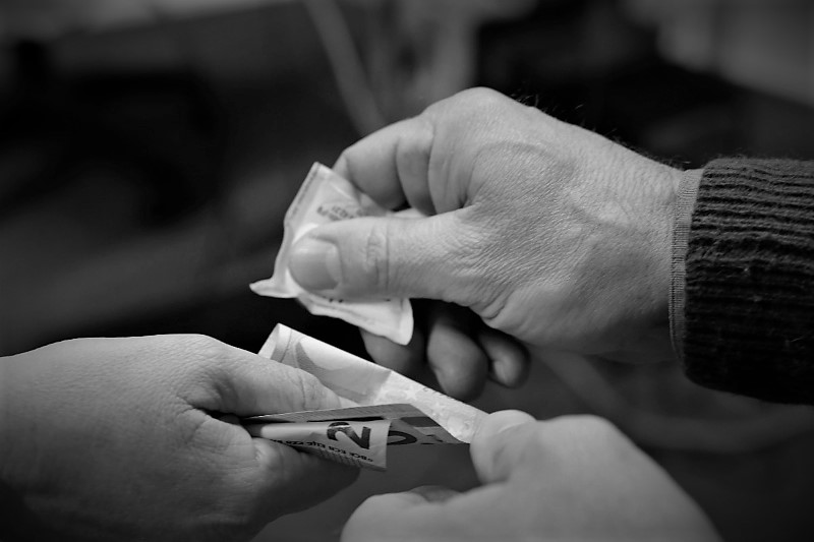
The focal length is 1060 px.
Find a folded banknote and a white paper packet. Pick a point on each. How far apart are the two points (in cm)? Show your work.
Folded banknote: pixel (364, 410), depth ≈ 33.5 cm
White paper packet: pixel (320, 212), depth ≈ 42.6 cm
Difference in the image plane ≈ 7.1 cm
Depth difference = 42.6 − 33.5 = 9.1 cm
Straight-line distance = √(difference in the image plane² + depth difference²) = √(7.1² + 9.1²) = 11.5 cm
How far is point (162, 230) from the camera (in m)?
0.462
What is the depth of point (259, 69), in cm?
51.6
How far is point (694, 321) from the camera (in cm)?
37.8
